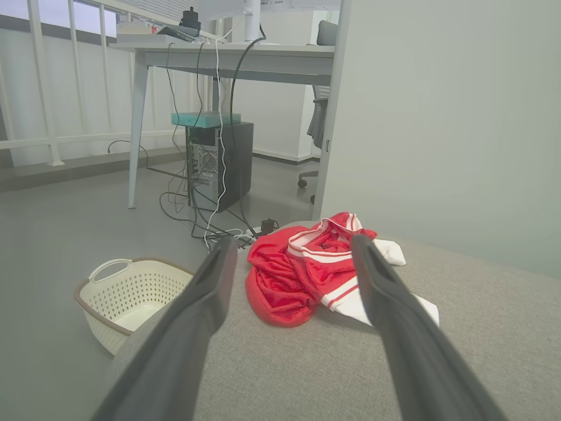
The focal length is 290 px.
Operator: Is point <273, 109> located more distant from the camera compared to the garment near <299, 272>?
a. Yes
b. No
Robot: a
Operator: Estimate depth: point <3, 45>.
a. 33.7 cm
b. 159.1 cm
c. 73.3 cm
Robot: b
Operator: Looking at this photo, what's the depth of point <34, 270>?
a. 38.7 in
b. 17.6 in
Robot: a
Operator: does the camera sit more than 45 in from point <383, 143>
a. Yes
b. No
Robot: b
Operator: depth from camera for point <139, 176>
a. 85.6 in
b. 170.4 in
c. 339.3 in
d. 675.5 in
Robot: a
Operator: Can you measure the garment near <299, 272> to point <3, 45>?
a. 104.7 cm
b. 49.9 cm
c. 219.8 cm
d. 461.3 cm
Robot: c
